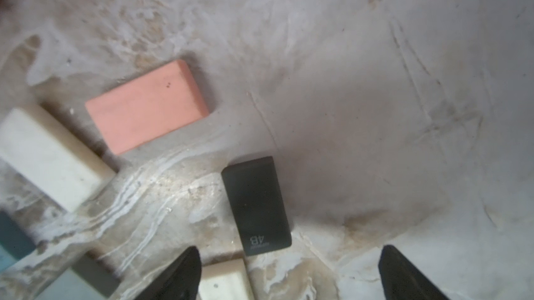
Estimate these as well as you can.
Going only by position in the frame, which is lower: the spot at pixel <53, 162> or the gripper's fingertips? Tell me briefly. The gripper's fingertips are lower in the frame.
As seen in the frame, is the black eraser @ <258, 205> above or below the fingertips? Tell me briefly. In the frame, the black eraser @ <258, 205> is above the fingertips.
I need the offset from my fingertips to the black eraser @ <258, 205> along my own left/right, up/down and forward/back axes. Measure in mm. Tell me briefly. 17 mm left, 14 mm up and 15 mm forward, relative to the hand.
